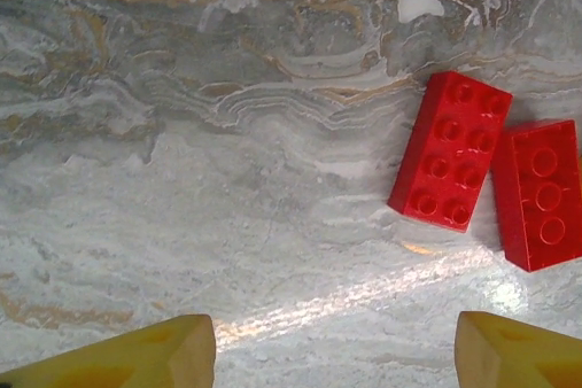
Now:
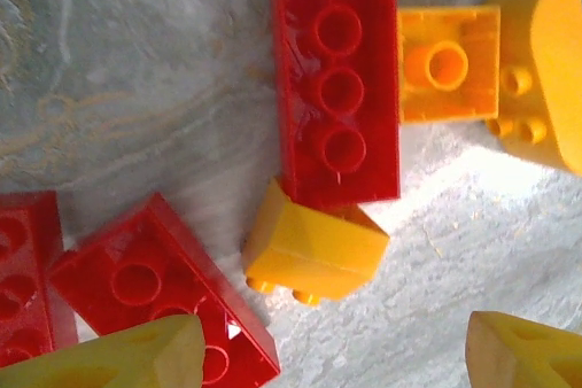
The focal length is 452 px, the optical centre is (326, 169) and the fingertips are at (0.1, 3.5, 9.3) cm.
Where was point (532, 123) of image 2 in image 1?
out of view
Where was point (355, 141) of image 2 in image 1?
out of view
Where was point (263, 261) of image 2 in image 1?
out of view
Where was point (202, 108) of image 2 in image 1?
[579, 82]
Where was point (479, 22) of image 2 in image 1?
out of view
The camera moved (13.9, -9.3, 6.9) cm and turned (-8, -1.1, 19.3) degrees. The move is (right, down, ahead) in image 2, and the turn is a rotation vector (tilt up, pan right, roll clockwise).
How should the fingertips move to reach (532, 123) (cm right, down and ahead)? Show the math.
Match in image 1: out of view, so can't triangulate
Estimated depth ≈ 13.2 cm
Right of the camera = (x - centre x) * depth / focal length = (532 - 326) * 13.2 / 452 = 6.0 cm
Down from the camera = (y - centre y) * depth / focal length = (123 - 169) * 13.2 / 452 = -1.3 cm
From the fingertips = (right, down, depth) - fingertips = (6.0, -1.3, 13.2) - (0.1, 3.5, 9.3) = (5.9, -4.8, 3.9) cm
Would closing now pinch that exact spot? no
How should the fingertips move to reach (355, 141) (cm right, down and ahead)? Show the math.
Match in image 1: out of view, so can't triangulate
Estimated depth ≈ 12.7 cm
Right of the camera = (x - centre x) * depth / focal length = (355 - 326) * 12.7 / 452 = 0.8 cm
Down from the camera = (y - centre y) * depth / focal length = (141 - 169) * 12.7 / 452 = -0.8 cm
From the fingertips = (right, down, depth) - fingertips = (0.8, -0.8, 12.7) - (0.1, 3.5, 9.3) = (0.7, -4.3, 3.4) cm
Would closing now pinch that exact spot? no
